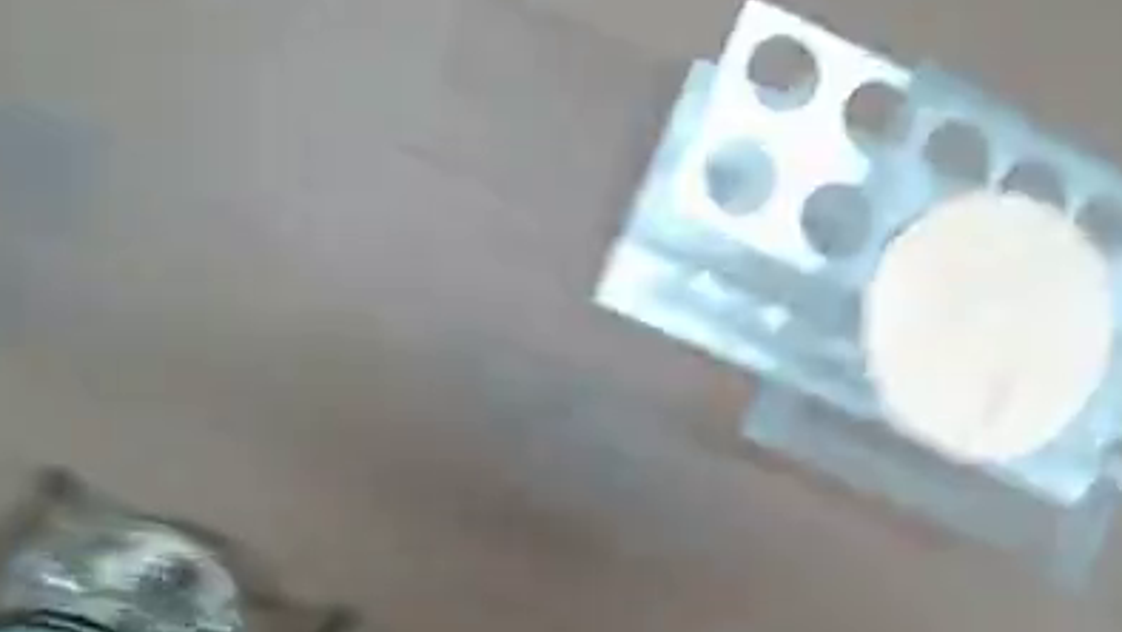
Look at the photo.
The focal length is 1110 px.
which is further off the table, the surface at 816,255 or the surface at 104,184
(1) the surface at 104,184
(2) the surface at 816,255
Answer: 2
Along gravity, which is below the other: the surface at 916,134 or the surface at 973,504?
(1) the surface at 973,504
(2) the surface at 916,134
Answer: 1
